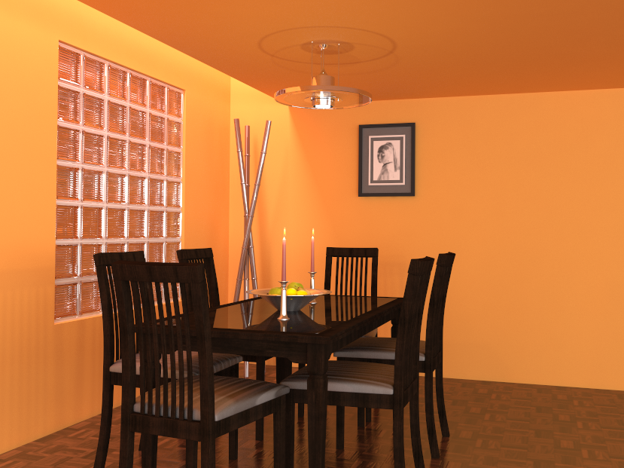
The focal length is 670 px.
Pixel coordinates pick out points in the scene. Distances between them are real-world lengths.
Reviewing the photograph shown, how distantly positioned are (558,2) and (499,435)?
1.80m

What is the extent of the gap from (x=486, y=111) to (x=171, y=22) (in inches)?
81.6

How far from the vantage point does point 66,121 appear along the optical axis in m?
3.03

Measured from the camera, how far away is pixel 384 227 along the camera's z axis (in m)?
4.18

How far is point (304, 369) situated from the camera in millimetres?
2292

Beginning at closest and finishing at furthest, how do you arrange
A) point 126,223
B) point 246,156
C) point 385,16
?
point 385,16
point 126,223
point 246,156

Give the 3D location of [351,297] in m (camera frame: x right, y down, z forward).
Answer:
(0.19, 0.30, 3.15)

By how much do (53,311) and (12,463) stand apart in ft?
2.11

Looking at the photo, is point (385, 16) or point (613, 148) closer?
point (385, 16)

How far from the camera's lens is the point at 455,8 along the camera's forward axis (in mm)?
2438

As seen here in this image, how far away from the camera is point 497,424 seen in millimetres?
3070

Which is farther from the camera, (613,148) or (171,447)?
(613,148)

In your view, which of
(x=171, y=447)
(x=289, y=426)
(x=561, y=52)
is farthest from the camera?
(x=561, y=52)

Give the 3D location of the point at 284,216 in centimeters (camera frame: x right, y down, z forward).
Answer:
(-18, -11, 440)

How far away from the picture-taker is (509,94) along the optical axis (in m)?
3.92

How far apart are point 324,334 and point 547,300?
7.47 feet

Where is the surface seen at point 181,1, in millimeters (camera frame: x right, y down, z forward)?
(-475, -843, 2429)

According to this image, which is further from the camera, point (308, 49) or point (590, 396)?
point (590, 396)

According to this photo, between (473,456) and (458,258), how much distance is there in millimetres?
1591

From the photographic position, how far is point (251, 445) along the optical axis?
2.78 metres

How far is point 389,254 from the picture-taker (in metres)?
4.17

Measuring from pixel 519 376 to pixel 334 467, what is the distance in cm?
180

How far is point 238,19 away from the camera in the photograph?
8.62ft
